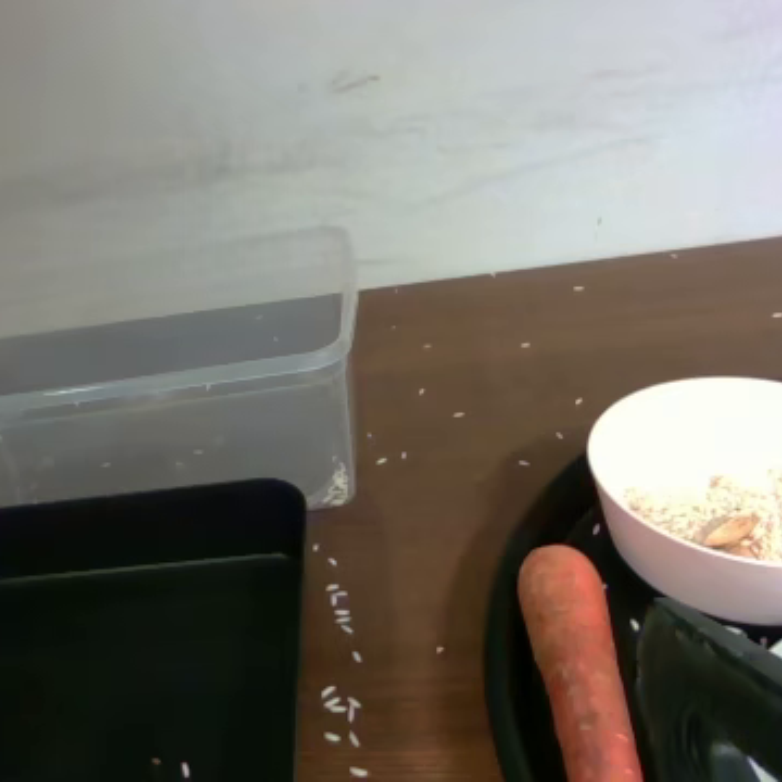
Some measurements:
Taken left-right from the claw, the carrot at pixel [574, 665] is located 94 millimetres right.
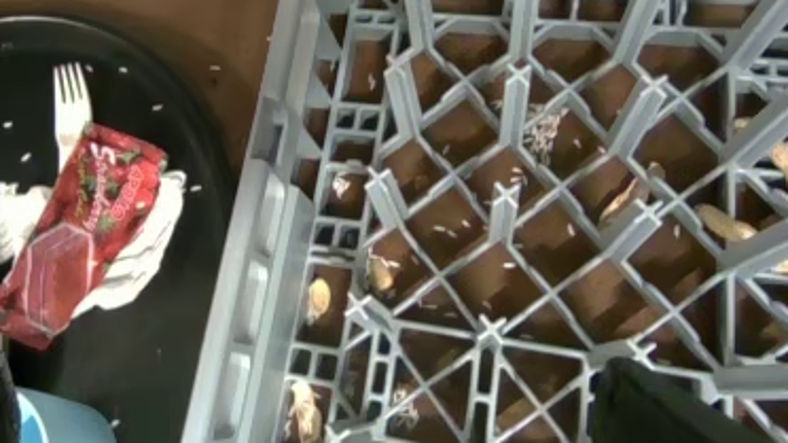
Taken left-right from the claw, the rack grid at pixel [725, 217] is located 202 millimetres right.
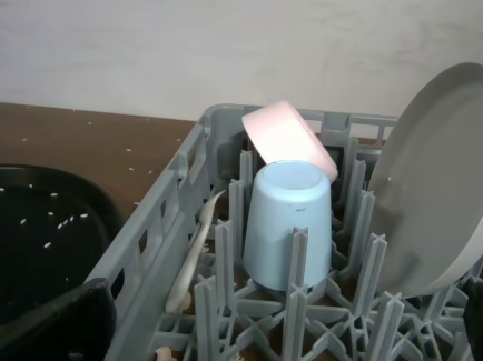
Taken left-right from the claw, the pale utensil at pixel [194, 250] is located 80 millimetres left.
